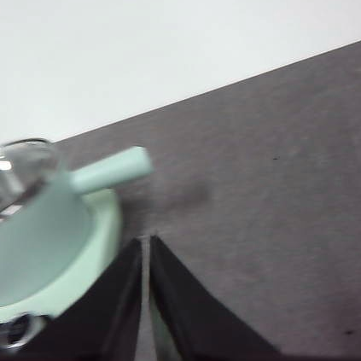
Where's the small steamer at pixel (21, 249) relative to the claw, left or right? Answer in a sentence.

To reach the small steamer at pixel (21, 249), the hand has to go left.

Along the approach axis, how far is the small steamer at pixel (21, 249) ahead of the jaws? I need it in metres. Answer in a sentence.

In the pointing direction, the distance still to close between the jaws and the small steamer at pixel (21, 249) is 0.18 metres.

